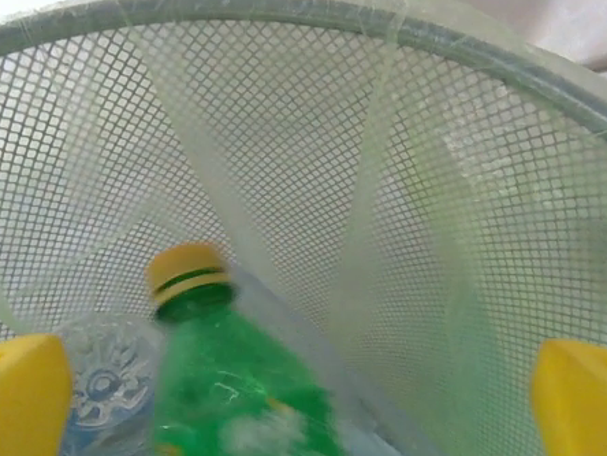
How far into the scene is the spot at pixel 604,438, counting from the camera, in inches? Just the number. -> 3.0
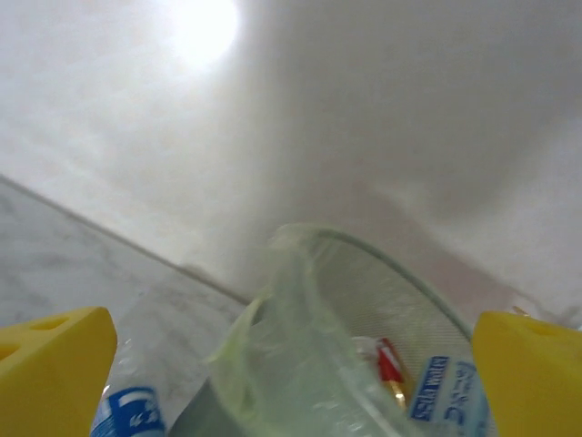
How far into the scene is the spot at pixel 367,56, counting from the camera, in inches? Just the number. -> 19.0
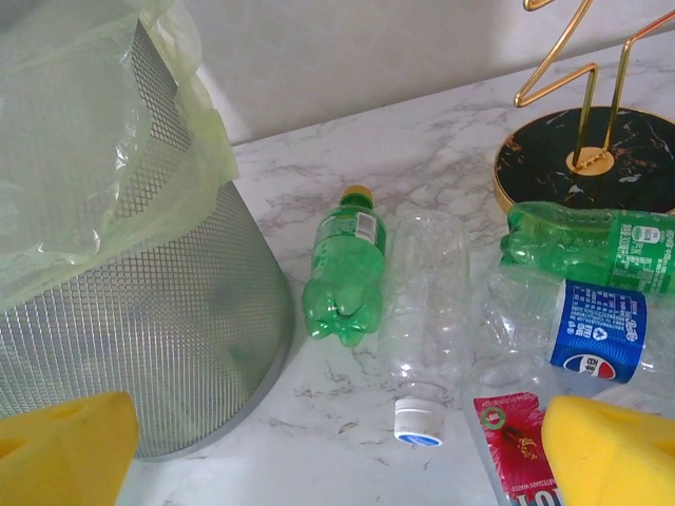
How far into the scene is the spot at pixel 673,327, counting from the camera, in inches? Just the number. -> 8.9
